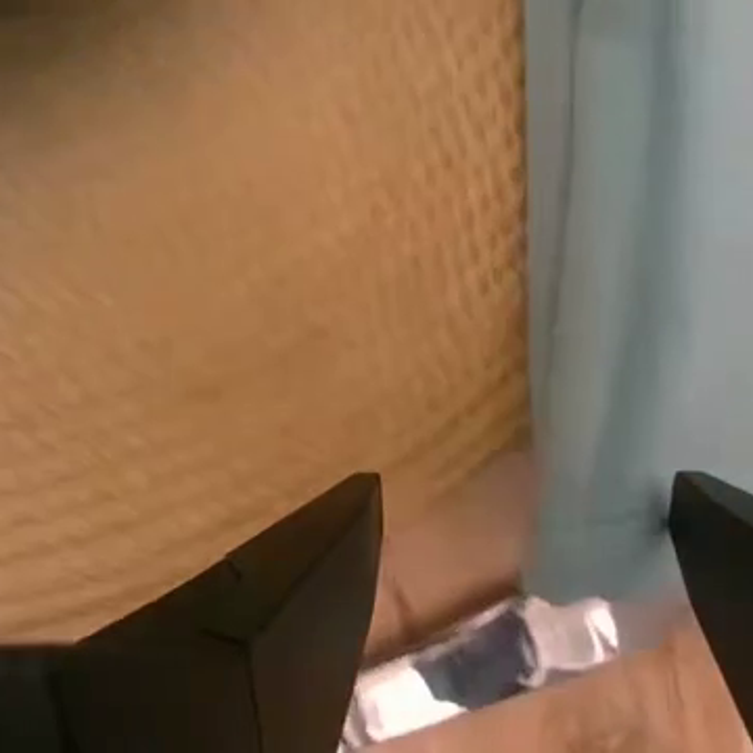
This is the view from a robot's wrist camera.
Would you say the end effector should go up or down, in its camera view, to point directly at the silver utensil? Answer in a sentence.
To aim directly at the silver utensil, the end effector must shift, in its own camera frame, down.

Compute the distance along the gripper's forward axis from the finger tips to the silver utensil. Report lengths in centimetres. Answer in a sentence.
The gripper's remaining advance to be level with the silver utensil is 0.8 cm.

